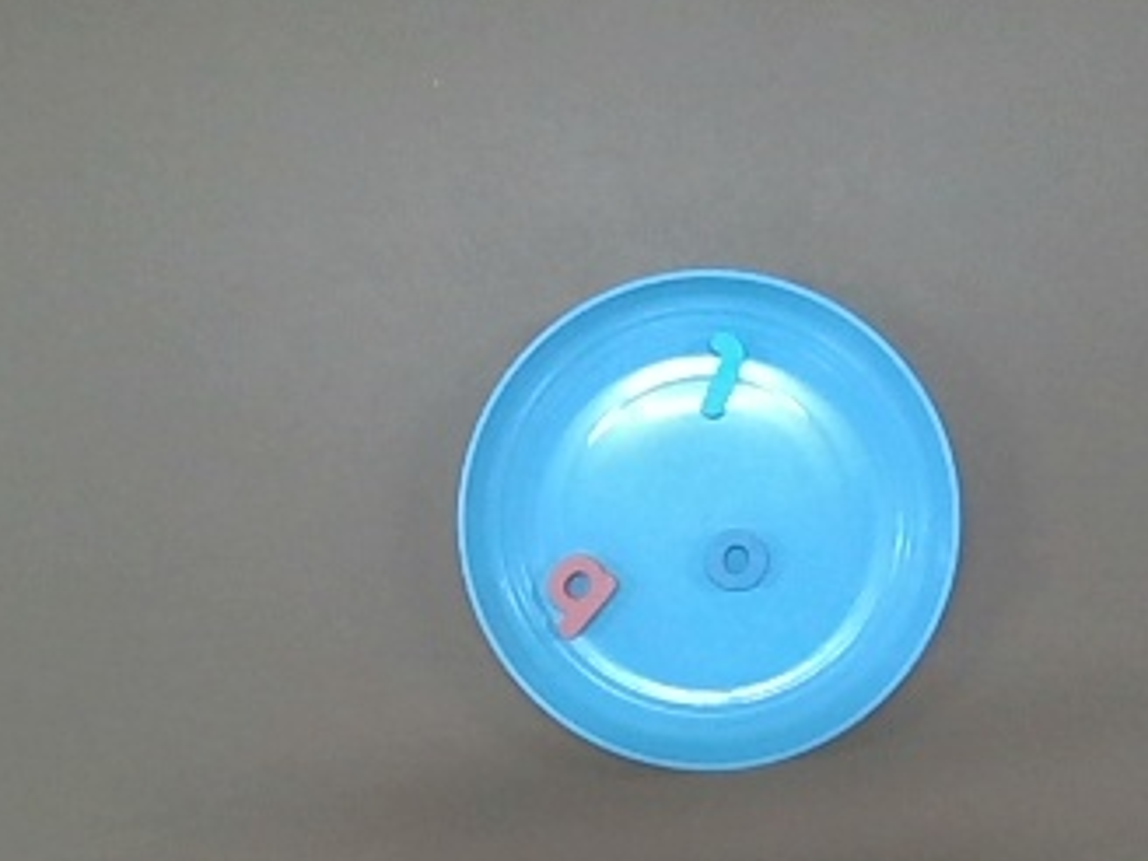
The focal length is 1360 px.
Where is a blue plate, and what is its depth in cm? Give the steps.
Position in the image: (708, 505)
Edge pixels: (460, 519), (957, 519)
Size in pixels = 957 - 460 = 497 px
Real size: about 19.7 cm
Distance from the camera = focal length * real size / size in pixels = 1360 * 19.7 / 497 = 53.9 cm
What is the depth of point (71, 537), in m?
0.566
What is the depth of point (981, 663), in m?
0.564
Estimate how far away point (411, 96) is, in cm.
54.2
